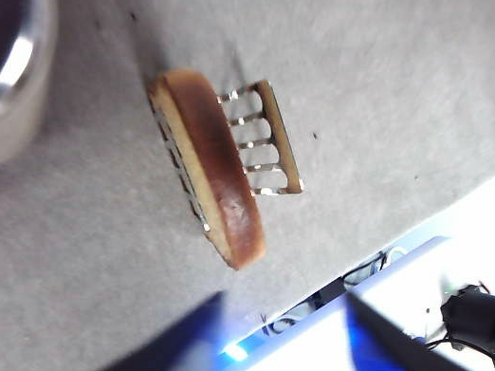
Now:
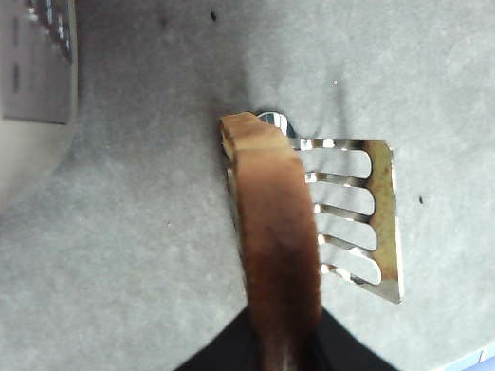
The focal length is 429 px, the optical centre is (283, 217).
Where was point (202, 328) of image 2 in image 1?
[166, 251]
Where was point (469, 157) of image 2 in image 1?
[344, 99]
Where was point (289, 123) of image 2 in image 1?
hidden
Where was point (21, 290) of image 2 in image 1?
[22, 233]
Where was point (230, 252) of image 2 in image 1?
[177, 189]
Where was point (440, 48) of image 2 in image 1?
[305, 22]
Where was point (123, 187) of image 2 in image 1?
[87, 147]
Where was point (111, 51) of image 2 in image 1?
[61, 48]
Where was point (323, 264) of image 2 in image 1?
[250, 190]
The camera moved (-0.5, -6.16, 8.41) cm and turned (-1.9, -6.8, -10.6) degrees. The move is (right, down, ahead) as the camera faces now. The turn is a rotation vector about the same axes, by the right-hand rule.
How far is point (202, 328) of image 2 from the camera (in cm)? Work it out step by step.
In image 1: (166, 251)
Lens distortion: small
Without the rotation = (166, 251) rotated by (1.9, 6.8, 10.6) degrees = (216, 219)
Parallax in y = 219 - 328 = -109 px
Pixels from centre = 219 - 217 = 2 px
Depth = (focal length * move down - pixels from centre * move ahead) / parallax = (429 * (-6.16) - 2 * 8.41) / (-109) = (-2642.64 - 16.82) / (-109) = -2659.46 / (-109) = 24.4 cm
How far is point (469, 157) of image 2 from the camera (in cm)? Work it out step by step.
In image 1: (344, 99)
Lens distortion: small
Without the rotation = (344, 99) rotated by (1.9, 6.8, 10.6) degrees = (421, 99)
Parallax in y = 99 - 157 = -58 px
Pixels from centre = 99 - 217 = -118 px
Depth = (focal length * move down - pixels from centre * move ahead) / parallax = (429 * (-6.16) - (-118) * 8.41) / (-58) = (-2642.64 - (-992.38)) / (-58) = -1650.26 / (-58) = 28.5 cm
